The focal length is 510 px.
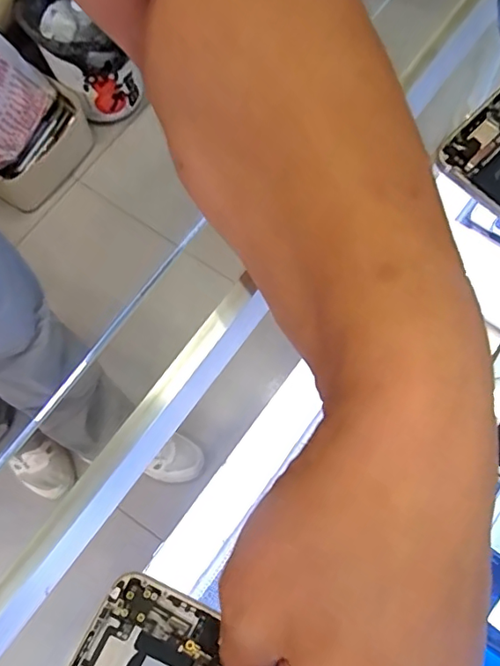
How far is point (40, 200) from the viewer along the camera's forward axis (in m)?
1.404

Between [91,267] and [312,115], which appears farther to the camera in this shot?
[91,267]

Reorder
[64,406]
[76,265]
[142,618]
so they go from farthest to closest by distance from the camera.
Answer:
1. [76,265]
2. [64,406]
3. [142,618]

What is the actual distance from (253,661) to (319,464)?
65 mm

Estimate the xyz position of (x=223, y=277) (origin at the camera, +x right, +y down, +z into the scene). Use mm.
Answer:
(-58, -111, 1269)

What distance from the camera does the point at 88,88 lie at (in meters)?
1.395

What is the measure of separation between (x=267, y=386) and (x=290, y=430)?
680 mm

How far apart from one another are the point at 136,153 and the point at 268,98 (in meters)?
1.313

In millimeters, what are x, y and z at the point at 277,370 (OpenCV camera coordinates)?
(65, 96, 1146)

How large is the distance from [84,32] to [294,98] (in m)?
1.248

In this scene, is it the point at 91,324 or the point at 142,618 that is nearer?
the point at 142,618

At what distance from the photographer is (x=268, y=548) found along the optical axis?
128mm

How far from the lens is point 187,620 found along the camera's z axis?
7.42 inches

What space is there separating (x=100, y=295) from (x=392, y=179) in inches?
52.30

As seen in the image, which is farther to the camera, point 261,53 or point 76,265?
point 76,265

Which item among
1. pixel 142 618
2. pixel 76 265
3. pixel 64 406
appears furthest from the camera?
pixel 76 265

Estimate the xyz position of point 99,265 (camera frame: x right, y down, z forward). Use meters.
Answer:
(-0.381, -0.149, 1.419)

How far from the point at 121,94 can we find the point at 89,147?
14.5 cm

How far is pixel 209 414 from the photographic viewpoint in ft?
3.835

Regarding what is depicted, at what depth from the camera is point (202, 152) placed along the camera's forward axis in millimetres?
224

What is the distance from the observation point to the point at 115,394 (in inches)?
40.77

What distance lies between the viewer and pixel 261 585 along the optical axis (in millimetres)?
126

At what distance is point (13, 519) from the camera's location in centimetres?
105.3
